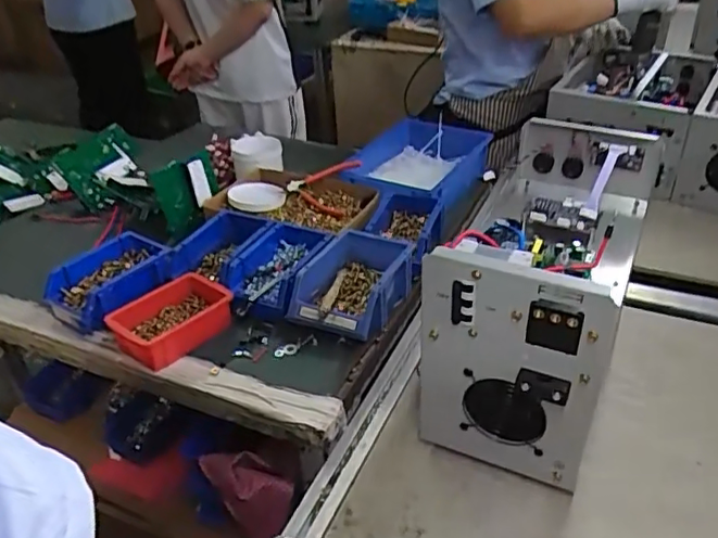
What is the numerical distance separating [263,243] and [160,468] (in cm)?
47.2

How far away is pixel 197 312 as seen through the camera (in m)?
0.895

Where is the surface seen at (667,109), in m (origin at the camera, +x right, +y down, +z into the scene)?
(0.542, -0.282, 1.071)

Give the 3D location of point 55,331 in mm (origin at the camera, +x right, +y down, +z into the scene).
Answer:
(-430, 89, 911)

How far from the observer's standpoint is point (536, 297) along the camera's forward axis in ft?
1.794

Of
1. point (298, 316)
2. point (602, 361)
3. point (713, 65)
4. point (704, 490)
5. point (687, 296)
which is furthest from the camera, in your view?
point (713, 65)

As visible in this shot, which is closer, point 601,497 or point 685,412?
point 601,497

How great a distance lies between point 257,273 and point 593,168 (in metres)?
0.503

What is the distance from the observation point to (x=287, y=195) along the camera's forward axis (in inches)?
43.99

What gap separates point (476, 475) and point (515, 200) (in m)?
0.425

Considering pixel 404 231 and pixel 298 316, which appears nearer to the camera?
pixel 298 316

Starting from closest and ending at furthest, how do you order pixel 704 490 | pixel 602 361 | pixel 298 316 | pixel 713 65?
1. pixel 602 361
2. pixel 704 490
3. pixel 298 316
4. pixel 713 65

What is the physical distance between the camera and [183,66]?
187.6 cm

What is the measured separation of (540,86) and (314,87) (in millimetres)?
1351

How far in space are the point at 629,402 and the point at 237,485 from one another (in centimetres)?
54.3

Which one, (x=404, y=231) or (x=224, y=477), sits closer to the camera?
(x=224, y=477)

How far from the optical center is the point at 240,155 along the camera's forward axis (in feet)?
4.029

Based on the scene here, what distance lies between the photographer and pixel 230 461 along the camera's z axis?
0.899 meters

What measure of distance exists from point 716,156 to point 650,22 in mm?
281

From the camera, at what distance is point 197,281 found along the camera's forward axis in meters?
0.928

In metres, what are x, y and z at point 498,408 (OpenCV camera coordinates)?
(0.144, 0.145, 0.640)

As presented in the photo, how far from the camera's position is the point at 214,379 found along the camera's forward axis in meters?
0.820

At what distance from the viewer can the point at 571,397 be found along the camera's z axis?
584 mm
